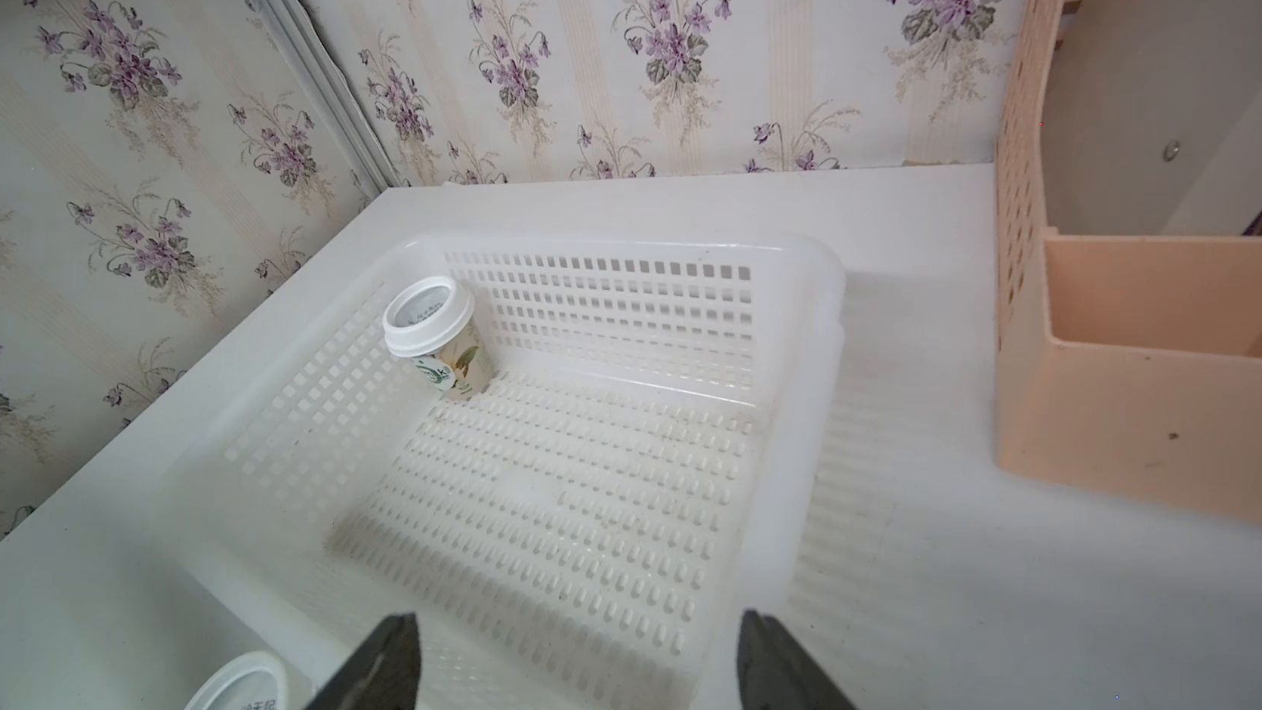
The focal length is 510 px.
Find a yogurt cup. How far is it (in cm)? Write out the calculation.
Location: (430, 334)
Edges: (392, 353), (476, 329)
Size in the image = sqrt((476 - 392)**2 + (353 - 329)**2) = 87 px
Real size ~ 6.5 cm
Distance from the camera = focal length * real size / size in the image = 510 * 6.5 / 87 = 38.1 cm
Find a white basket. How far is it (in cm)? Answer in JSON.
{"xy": [576, 514], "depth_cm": 32.3}
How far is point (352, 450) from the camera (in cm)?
39.4
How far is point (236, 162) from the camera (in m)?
0.699
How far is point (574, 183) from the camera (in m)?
0.644
